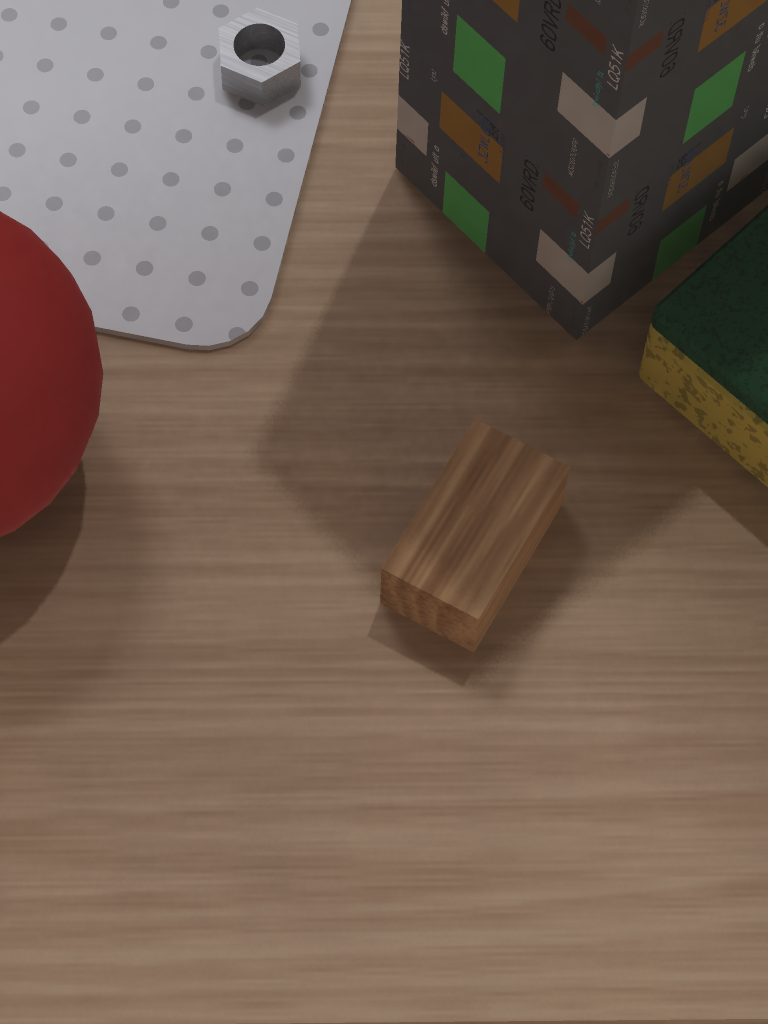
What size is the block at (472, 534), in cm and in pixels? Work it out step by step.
True size ≈ 4.6 cm
Opposite edges: (420, 623), (525, 445)
Size in the image = √((525 - 420)² + (623 - 445)²) = 207 px
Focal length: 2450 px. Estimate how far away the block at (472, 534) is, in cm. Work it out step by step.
Depth = focal length · true size / size in the image = 2450 · 4.6 / 207 = 54.4 cm
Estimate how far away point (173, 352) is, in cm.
57.1
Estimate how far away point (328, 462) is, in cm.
55.9
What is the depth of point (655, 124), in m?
0.509
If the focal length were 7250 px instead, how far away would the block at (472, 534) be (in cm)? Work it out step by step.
Depth = focal length · true size / size in the image = 7250 · 4.6 / 207 = 161.1 cm
